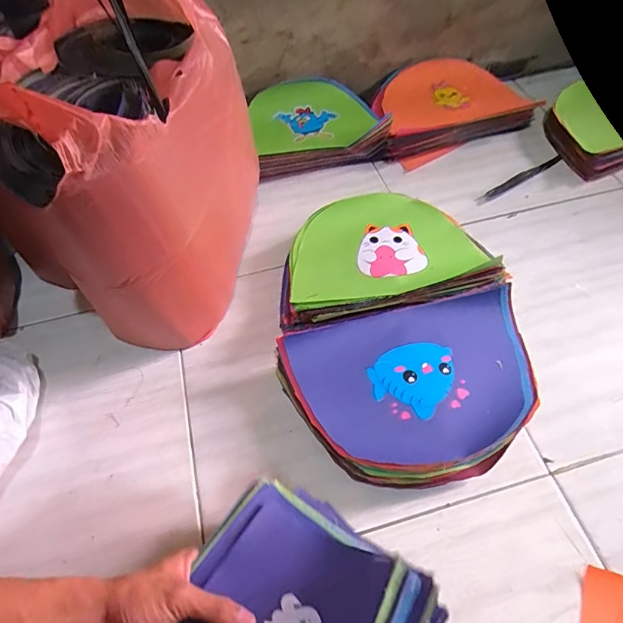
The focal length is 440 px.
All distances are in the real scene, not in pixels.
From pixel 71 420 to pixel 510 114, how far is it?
0.90 m

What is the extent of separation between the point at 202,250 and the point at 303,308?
0.15 metres

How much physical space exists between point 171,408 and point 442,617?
384 millimetres

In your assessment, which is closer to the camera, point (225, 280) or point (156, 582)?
point (156, 582)

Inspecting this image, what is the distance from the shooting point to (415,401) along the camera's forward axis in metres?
0.53

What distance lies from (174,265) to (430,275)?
35.2cm

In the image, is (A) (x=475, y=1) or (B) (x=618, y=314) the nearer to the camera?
(B) (x=618, y=314)

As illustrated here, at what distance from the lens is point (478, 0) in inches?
33.02

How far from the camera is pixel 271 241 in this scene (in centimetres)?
74.7

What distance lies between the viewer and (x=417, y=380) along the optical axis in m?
0.54

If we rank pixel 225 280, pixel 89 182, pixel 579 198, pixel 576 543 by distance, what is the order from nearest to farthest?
pixel 89 182
pixel 576 543
pixel 225 280
pixel 579 198

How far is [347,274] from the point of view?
2.078 ft

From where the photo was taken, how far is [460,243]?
0.66 metres

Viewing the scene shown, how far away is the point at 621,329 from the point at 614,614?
35.8 cm

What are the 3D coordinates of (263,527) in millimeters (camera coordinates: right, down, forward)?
(-46, 207, 425)

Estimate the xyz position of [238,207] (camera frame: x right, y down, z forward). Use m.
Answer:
(-0.095, -0.136, 0.578)

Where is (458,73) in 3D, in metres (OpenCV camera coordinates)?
(0.303, -0.491, 0.914)

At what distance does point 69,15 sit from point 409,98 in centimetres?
61.0

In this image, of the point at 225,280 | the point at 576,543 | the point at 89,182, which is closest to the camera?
the point at 89,182

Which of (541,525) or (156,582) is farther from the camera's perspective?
(541,525)

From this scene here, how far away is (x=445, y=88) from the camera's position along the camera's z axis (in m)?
0.89

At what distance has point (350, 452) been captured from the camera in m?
0.50

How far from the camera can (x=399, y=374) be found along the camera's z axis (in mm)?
543
